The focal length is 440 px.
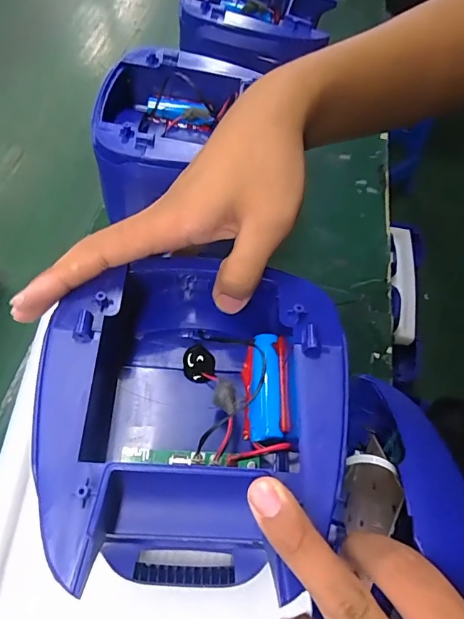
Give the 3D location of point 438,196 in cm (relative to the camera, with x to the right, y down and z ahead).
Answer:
(72.5, -40.0, 155.6)

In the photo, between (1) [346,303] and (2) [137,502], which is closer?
(2) [137,502]

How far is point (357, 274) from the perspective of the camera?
57.3 cm

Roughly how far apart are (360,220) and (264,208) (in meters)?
0.441

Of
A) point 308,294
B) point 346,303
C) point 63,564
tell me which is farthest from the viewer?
point 346,303

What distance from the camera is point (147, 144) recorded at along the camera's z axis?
349 millimetres

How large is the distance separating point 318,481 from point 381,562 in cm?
4.3

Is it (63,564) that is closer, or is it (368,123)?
(63,564)

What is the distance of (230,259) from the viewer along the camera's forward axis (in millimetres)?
244

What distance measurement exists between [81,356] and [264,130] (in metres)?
0.157

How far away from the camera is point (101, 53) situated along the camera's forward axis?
87.9 cm

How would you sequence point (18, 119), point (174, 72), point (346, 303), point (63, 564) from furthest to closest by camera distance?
1. point (18, 119)
2. point (346, 303)
3. point (174, 72)
4. point (63, 564)

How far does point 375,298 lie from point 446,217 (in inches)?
47.57

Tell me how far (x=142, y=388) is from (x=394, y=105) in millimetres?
265

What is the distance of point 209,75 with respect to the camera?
422 mm

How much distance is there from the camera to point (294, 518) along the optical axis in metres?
0.191

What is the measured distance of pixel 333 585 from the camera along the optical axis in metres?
0.179

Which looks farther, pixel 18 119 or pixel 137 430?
pixel 18 119

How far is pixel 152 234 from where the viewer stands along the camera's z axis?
0.235 m

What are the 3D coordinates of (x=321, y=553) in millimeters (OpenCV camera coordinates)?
(37, 101, 186)

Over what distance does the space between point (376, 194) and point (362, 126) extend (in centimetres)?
37.9

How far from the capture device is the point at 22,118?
757mm

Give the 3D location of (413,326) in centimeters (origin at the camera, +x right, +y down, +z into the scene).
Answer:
(44.1, 3.9, 108.2)
